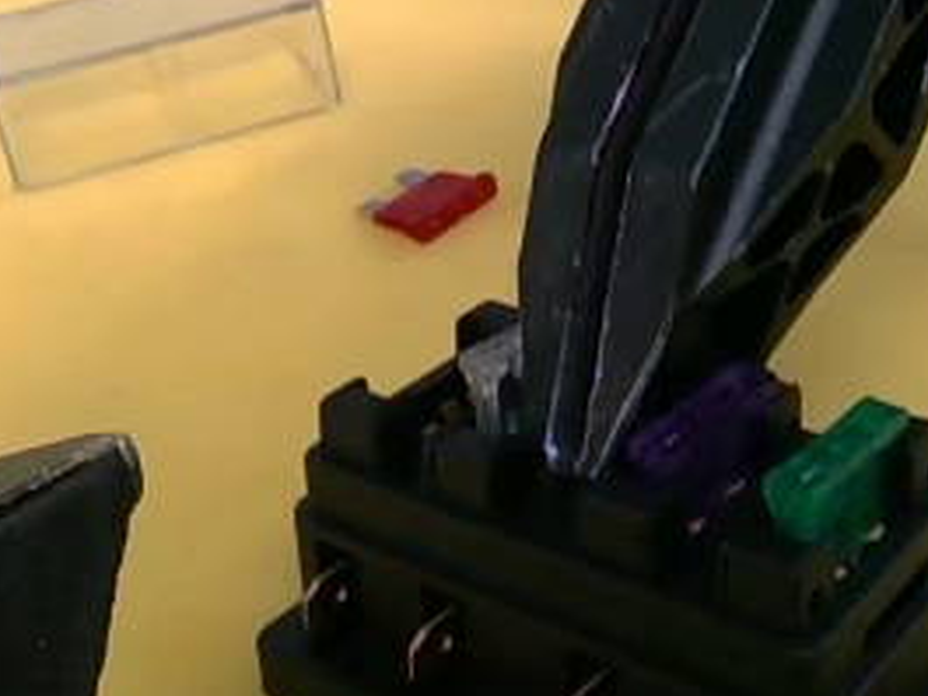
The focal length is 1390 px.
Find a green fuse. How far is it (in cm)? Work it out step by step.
Position in the image: (838, 473)
Edges: (817, 437), (885, 521)
Size in the image = √((885 - 817)² + (521 - 437)²) = 108 px
Physical size ≈ 1.0 cm
Depth = focal length × physical size / size in the image = 1390 × 1.0 / 108 = 12.9 cm
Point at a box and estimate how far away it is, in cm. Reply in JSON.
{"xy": [639, 624], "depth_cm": 12.5}
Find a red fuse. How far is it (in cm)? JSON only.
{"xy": [428, 201], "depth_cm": 23.7}
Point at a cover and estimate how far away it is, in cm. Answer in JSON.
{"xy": [155, 64], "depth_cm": 29.0}
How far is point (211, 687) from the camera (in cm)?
15.6
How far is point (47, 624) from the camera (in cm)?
8.4
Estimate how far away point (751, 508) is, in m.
0.124
